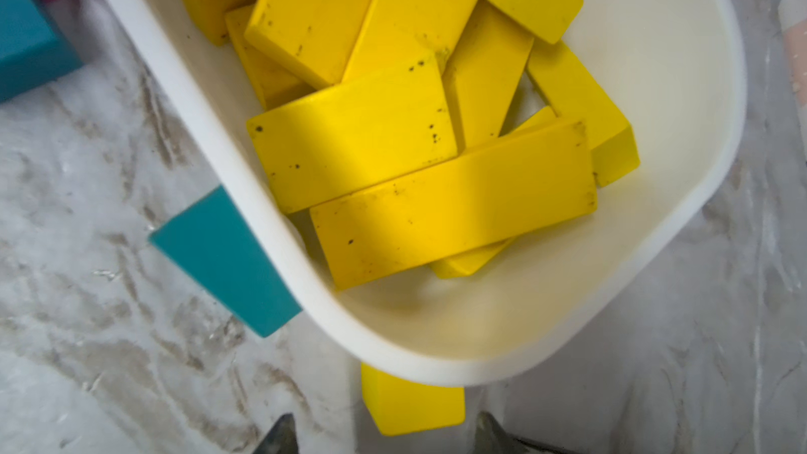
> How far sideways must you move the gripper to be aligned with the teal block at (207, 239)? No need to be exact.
5 centimeters left
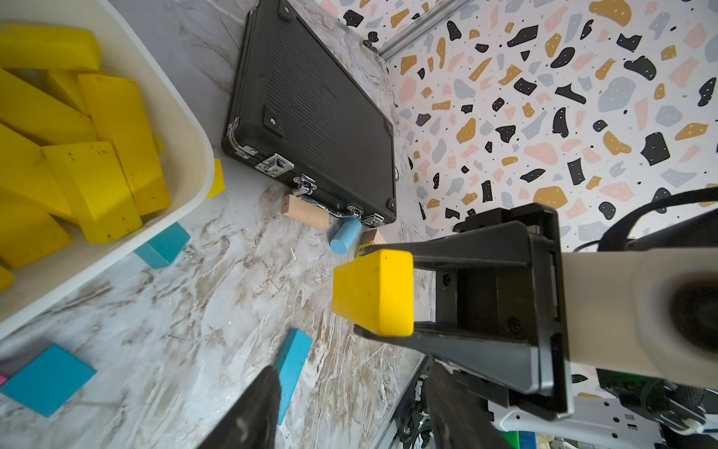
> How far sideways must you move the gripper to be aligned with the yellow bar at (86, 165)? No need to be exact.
17 centimeters left
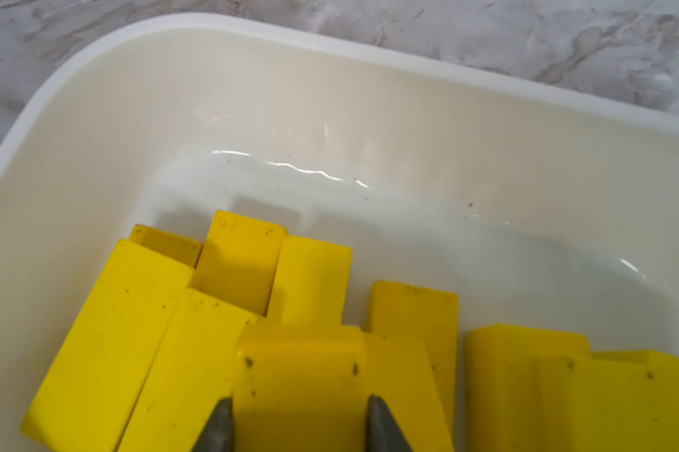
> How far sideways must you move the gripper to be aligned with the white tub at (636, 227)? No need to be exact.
11 centimeters right
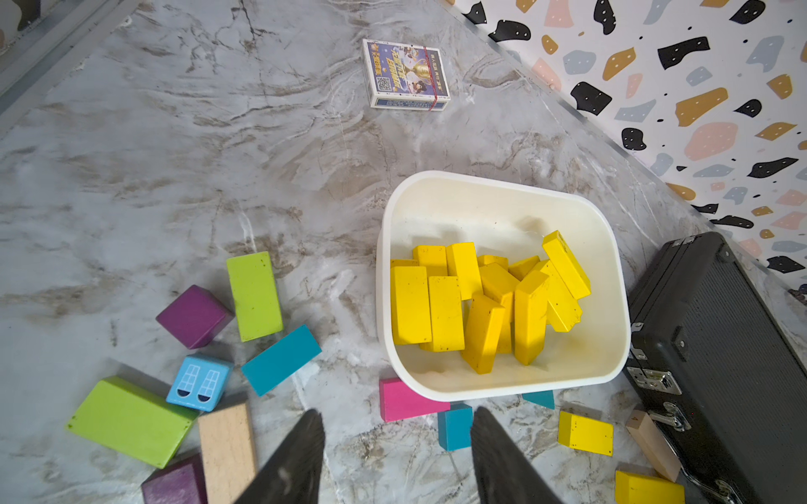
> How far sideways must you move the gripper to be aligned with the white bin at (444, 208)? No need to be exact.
4 centimeters right
